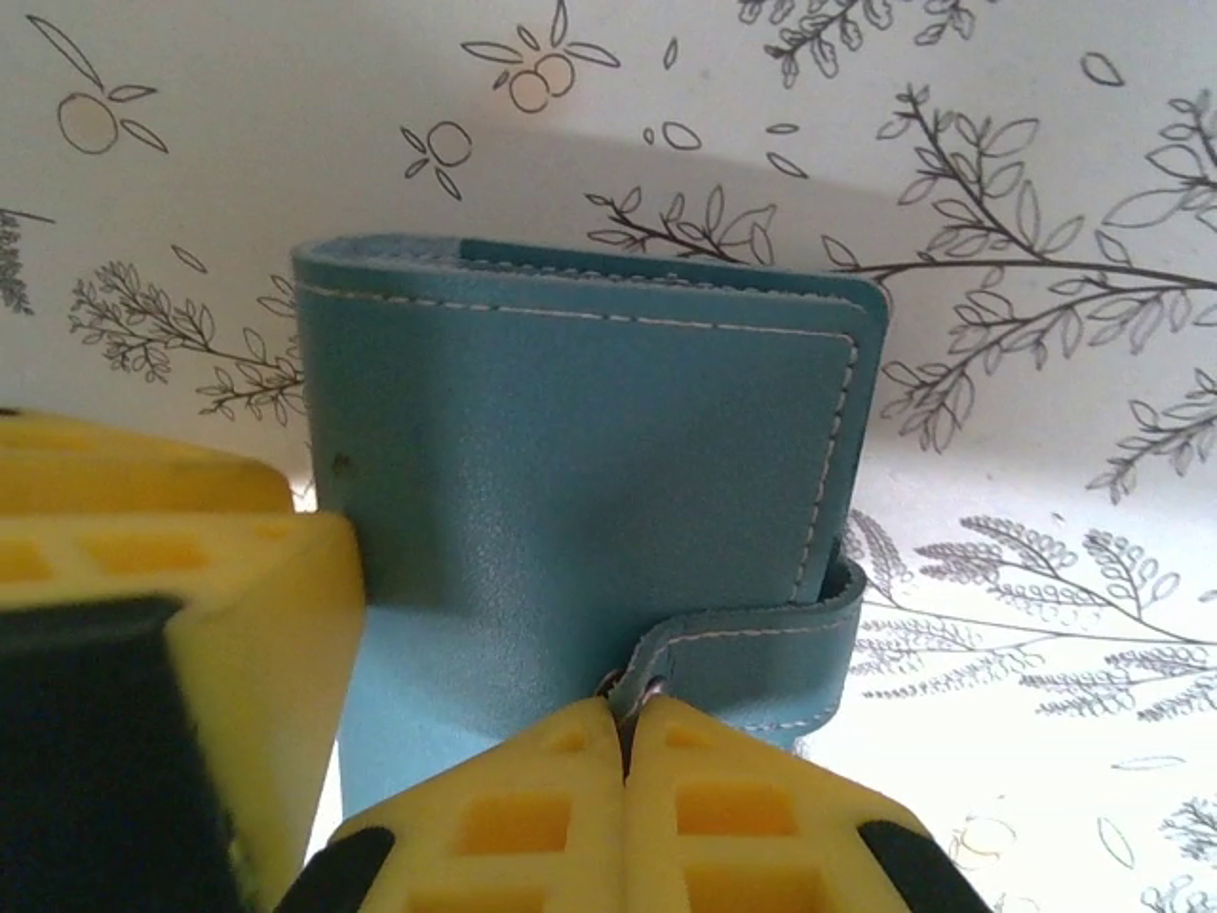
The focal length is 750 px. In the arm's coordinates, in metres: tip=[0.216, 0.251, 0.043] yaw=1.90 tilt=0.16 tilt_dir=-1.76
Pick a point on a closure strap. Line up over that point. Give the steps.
Closure strap: at (761, 657)
Going straight down, the gripper lands at: (628, 708)
Offset right in the picture ≈ 0.018 m
Offset up in the picture ≈ 0.006 m
Picture right, in the arm's axes = (cos(yaw), sin(yaw)) = (cos(1.90), sin(1.90)) = (-0.323, 0.946)
Picture up, in the arm's axes = (-sin(yaw), cos(yaw)) = (-0.946, -0.323)
Move = offset right × picture right + offset up × picture up = 0.018 × (-0.323, 0.946) + 0.006 × (-0.946, -0.323) = (-0.011, 0.015) m
Target = tip + move = (0.216, 0.251) + (-0.011, 0.015) = (0.205, 0.266) m
Distance to move = √((-0.011)² + 0.015²) = 0.019 m
Already lined up (within 0.02 m)? 0.019 < 0.02, so yes
